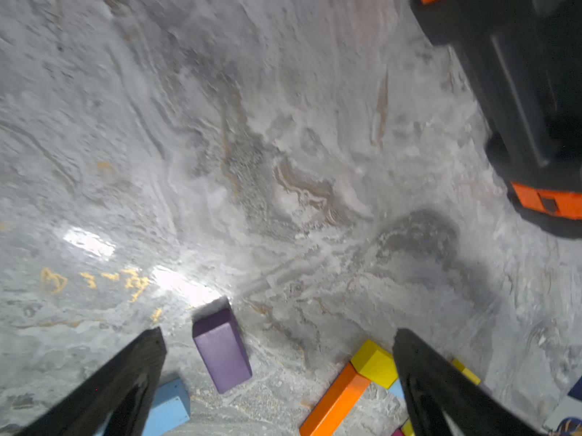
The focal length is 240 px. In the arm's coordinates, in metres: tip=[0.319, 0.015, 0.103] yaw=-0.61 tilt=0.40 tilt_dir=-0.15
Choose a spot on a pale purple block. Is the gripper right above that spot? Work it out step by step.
Pale purple block: pixel (214, 330)
Going straight down, the gripper lands at: (233, 243)
Gap right in the image ≈ -0.020 m
Gap up in the image ≈ -0.057 m
Image right, in the arm's axes = (cos(yaw), sin(yaw)) = (cos(-0.61), sin(-0.61)) = (0.820, -0.573)
Image up, in the arm's axes = (-sin(yaw), cos(yaw)) = (0.573, 0.820)
Move = gap right × image right + gap up × image up = -0.020 × (0.820, -0.573) + (-0.057) × (0.573, 0.820) = (-0.049, -0.035) m
Target = tip + move = (0.319, 0.015) + (-0.049, -0.035) = (0.270, -0.020) m
Distance to move = √((-0.049)² + (-0.035)²) = 0.060 m
Lined up (within 0.02 m)? 0.060 ≥ 0.02, so no
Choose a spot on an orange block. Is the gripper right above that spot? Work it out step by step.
Orange block: pixel (350, 385)
Going straight down, the gripper lands at: (233, 243)
Gap right in the image ≈ 0.106 m
Gap up in the image ≈ -0.161 m
Image right, in the arm's axes = (cos(yaw), sin(yaw)) = (cos(-0.61), sin(-0.61)) = (0.820, -0.573)
Image up, in the arm's axes = (-sin(yaw), cos(yaw)) = (0.573, 0.820)
Move = gap right × image right + gap up × image up = 0.106 × (0.820, -0.573) + (-0.161) × (0.573, 0.820) = (-0.005, -0.193) m
Target = tip + move = (0.319, 0.015) + (-0.005, -0.193) = (0.314, -0.178) m
Distance to move = √((-0.005)² + (-0.193)²) = 0.193 m
Lined up (within 0.02 m)? 0.193 ≥ 0.02, so no
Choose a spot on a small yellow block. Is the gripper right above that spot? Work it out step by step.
Small yellow block: pixel (372, 360)
Going straight down, the gripper lands at: (233, 243)
Gap right in the image ≈ 0.129 m
Gap up in the image ≈ -0.138 m
Image right, in the arm's axes = (cos(yaw), sin(yaw)) = (cos(-0.61), sin(-0.61)) = (0.820, -0.573)
Image up, in the arm's axes = (-sin(yaw), cos(yaw)) = (0.573, 0.820)
Move = gap right × image right + gap up × image up = 0.129 × (0.820, -0.573) + (-0.138) × (0.573, 0.820) = (0.027, -0.187) m
Target = tip + move = (0.319, 0.015) + (0.027, -0.187) = (0.346, -0.172) m
Distance to move = √(0.027² + (-0.187)²) = 0.189 m
Lined up (within 0.02 m)? 0.189 ≥ 0.02, so no
